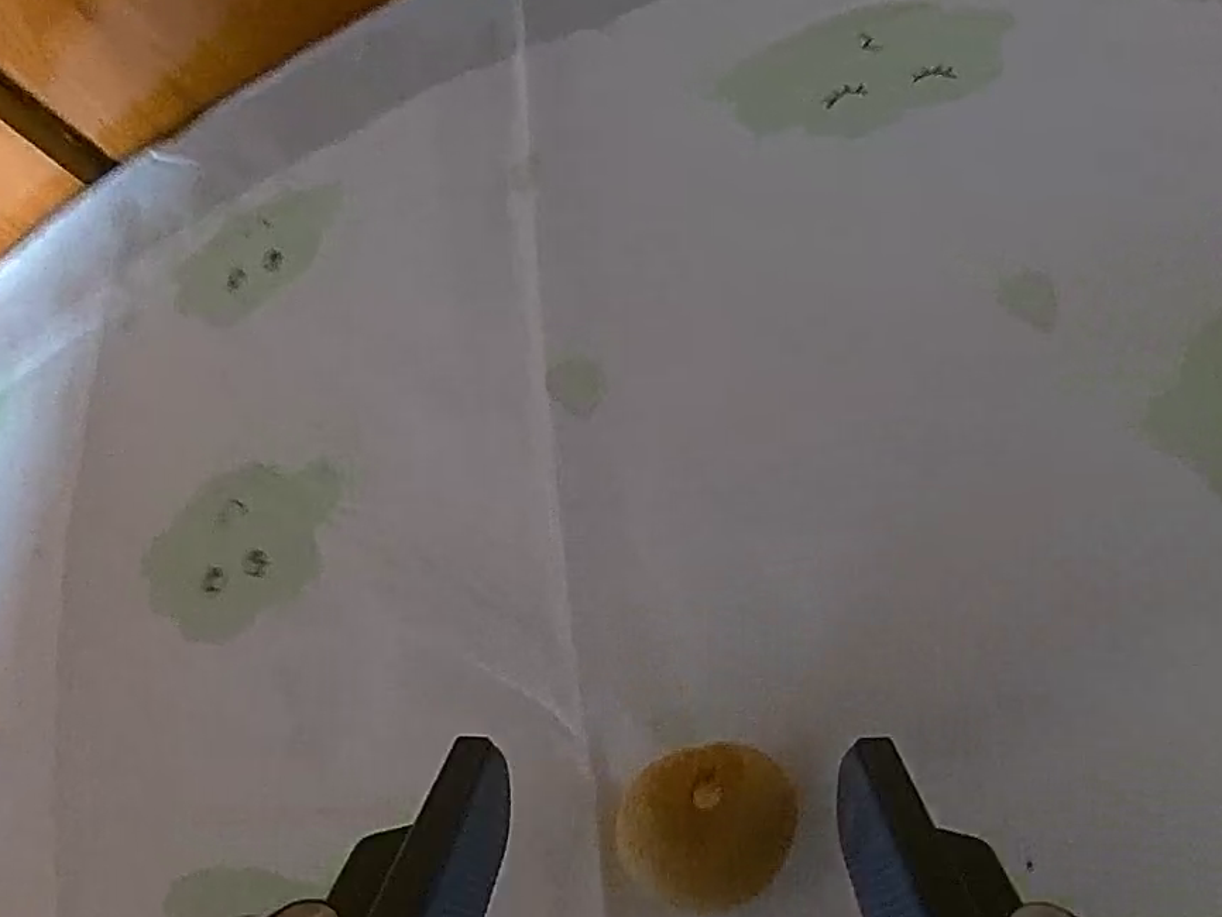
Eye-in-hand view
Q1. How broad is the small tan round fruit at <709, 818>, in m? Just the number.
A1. 0.026

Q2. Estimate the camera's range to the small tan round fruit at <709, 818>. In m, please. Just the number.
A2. 0.121

